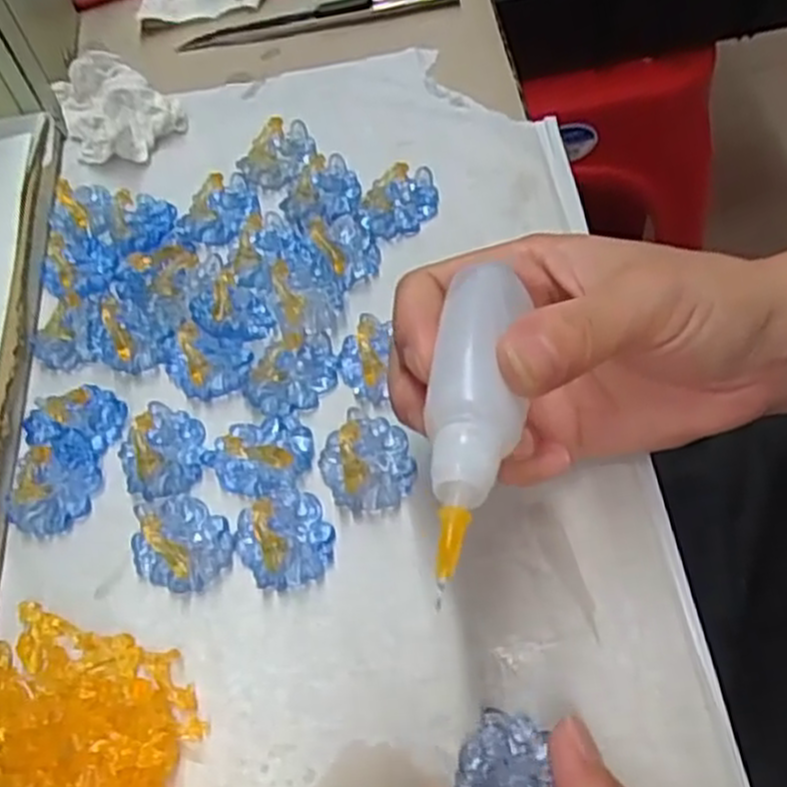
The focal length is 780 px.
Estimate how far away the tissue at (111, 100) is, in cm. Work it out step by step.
Edge pixels: (59, 108), (183, 108)
Physical size ≈ 5.8 cm
Size in the image = 183 - 59 = 124 px
Depth = focal length × physical size / size in the image = 780 × 5.8 / 124 = 36.5 cm
